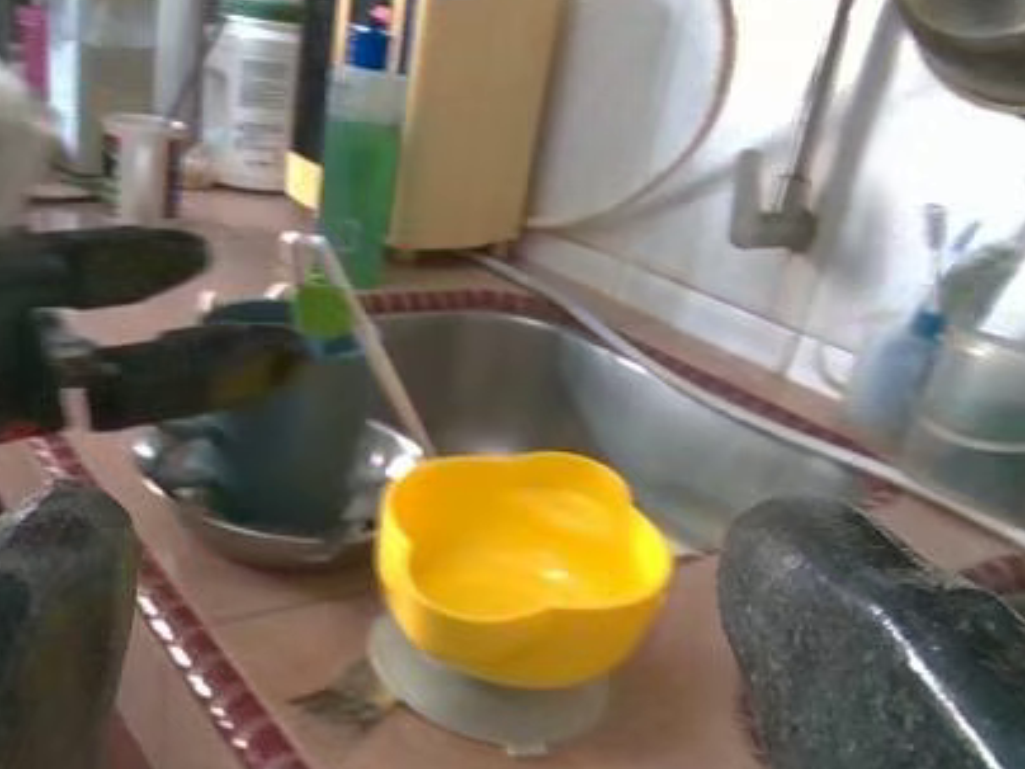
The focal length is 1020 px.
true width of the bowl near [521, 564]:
10.6 cm
